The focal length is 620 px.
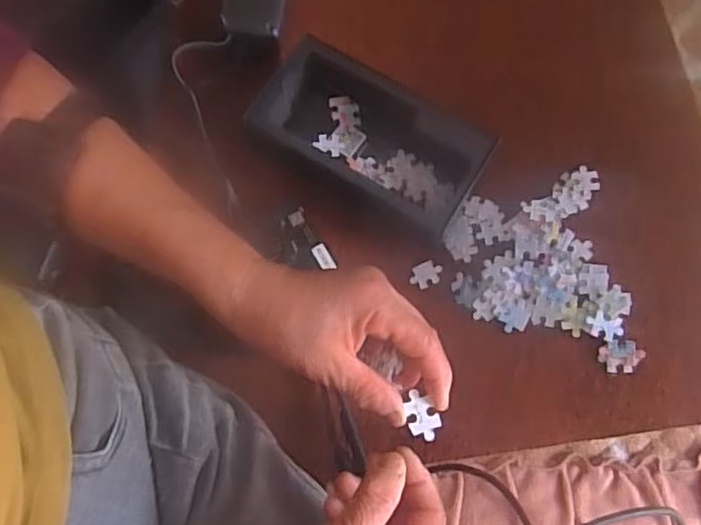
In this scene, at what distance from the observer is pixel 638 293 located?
462mm

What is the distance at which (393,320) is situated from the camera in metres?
0.354

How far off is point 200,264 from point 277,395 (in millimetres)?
210

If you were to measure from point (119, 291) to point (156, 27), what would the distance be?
0.690 ft

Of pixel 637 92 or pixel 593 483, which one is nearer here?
pixel 593 483

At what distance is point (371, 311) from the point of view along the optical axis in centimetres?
35.1

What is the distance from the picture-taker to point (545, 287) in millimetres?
475

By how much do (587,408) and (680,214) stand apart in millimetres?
170

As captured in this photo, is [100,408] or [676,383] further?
[676,383]

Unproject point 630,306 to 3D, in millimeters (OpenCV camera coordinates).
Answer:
(207, 32, 456)

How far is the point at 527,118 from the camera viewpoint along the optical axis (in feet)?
1.776

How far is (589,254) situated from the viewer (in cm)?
48.0

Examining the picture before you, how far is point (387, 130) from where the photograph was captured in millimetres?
531

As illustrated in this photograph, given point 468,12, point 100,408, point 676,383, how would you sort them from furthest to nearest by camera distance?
point 468,12 > point 676,383 > point 100,408

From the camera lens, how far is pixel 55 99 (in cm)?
36.0

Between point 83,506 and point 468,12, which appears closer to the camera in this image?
point 83,506

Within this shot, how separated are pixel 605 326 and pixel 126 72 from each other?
0.418 meters

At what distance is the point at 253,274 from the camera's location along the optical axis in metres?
0.359

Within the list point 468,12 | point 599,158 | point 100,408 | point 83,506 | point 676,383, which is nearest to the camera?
point 83,506

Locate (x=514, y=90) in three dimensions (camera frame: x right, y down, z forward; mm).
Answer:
(148, -155, 558)

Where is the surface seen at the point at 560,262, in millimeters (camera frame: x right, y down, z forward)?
(164, 0, 481)

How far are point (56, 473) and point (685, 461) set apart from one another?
0.408 m

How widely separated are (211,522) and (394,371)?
5.62 inches
